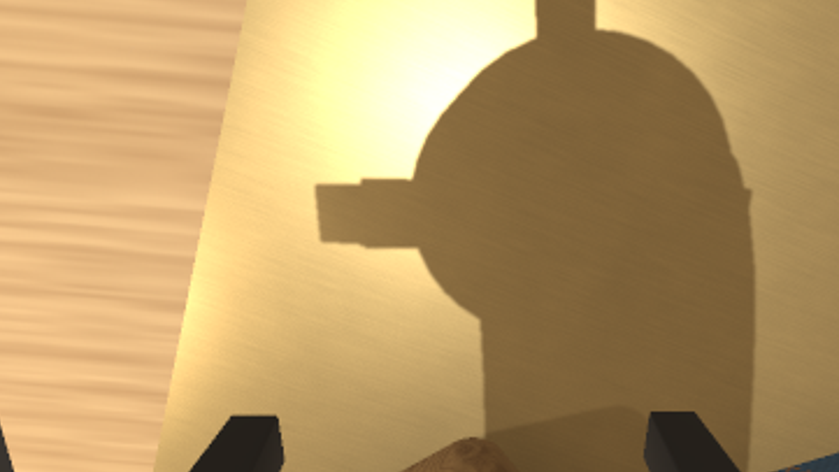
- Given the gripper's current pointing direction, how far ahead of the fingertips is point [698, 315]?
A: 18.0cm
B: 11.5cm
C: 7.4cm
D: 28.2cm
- B
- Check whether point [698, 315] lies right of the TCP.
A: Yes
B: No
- A
